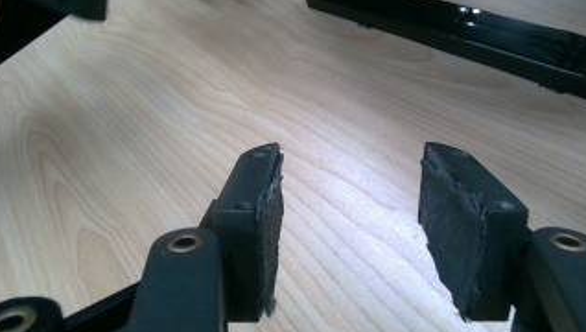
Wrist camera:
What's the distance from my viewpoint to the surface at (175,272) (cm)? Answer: 6.4 cm.
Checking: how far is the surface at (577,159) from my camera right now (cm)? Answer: 16.9 cm.
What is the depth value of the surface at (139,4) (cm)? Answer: 43.0 cm.
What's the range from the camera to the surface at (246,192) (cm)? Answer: 7.8 cm.
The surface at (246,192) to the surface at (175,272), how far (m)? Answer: 0.020 m.
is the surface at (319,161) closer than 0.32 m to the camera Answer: Yes.
